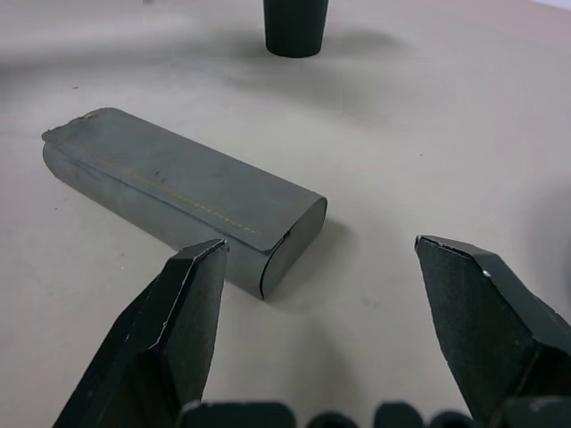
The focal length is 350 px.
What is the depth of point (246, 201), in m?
0.152
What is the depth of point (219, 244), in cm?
9.6
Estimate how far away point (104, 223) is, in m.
0.179
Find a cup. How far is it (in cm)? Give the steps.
Position in the image: (296, 26)
Edge pixels: (264, 28), (324, 28)
Span in the image = 324 - 264 = 60 px
Actual span ≈ 5.4 cm
Distance = focal length · actual span / span in the image = 350 · 5.4 / 60 = 31.5 cm
